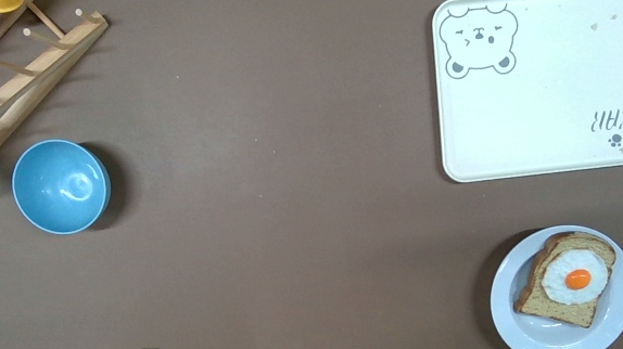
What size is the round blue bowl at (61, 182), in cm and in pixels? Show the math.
Real span ≈ 13.4 cm
Opposite edges: (25, 152), (93, 220)
Apparent span = sqrt((93 - 25)^2 + (220 - 152)^2) = 96 px
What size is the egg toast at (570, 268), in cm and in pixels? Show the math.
Real span ≈ 13.8 cm
Opposite edges: (551, 317), (585, 233)
Apparent span = sqrt((585 - 551)^2 + (317 - 233)^2) = 91 px
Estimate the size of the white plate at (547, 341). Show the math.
Real span ≈ 21.6 cm
Opposite edges: (510, 347), (615, 243)
Apparent span = sqrt((615 - 510)^2 + (347 - 243)^2) = 148 px
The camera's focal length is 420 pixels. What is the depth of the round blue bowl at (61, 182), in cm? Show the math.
Distance from the camera = focal length * real span / apparent span = 420 * 13.4 / 96 = 58.6 cm
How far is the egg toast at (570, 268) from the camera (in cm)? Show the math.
Distance from the camera = focal length * real span / apparent span = 420 * 13.8 / 91 = 63.7 cm
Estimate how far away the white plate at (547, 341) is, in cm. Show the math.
Distance from the camera = focal length * real span / apparent span = 420 * 21.6 / 148 = 61.3 cm
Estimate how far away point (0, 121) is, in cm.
61.6
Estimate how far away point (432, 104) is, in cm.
63.3
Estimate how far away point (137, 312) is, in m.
0.673
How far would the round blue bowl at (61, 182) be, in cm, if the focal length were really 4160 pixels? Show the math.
Distance from the camera = focal length * real span / apparent span = 4160 * 13.4 / 96 = 580.7 cm
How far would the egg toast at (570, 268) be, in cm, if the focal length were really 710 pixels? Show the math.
Distance from the camera = focal length * real span / apparent span = 710 * 13.8 / 91 = 107.7 cm
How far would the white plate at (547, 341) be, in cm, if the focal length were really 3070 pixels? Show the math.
Distance from the camera = focal length * real span / apparent span = 3070 * 21.6 / 148 = 448.1 cm
